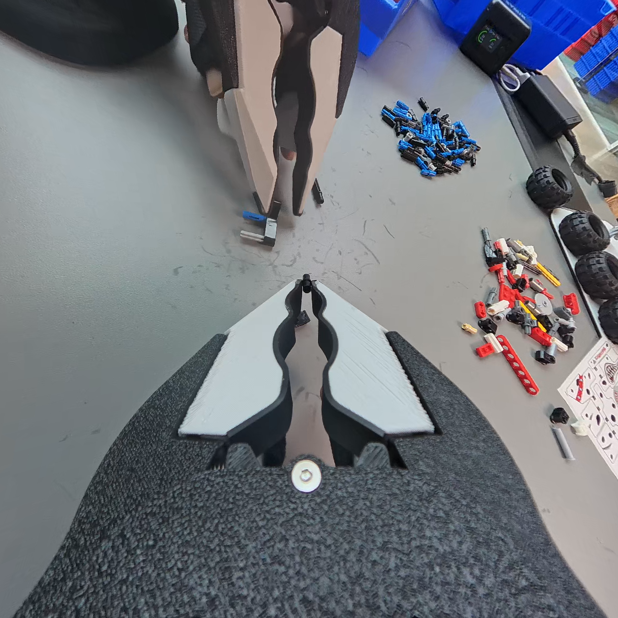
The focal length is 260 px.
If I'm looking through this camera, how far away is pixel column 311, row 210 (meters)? 0.206
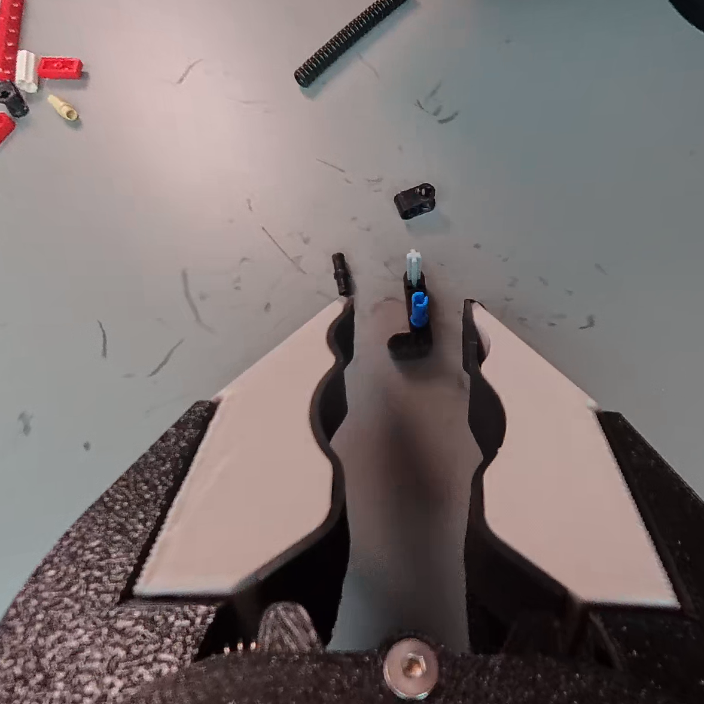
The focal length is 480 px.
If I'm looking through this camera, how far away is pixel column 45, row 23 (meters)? 0.239
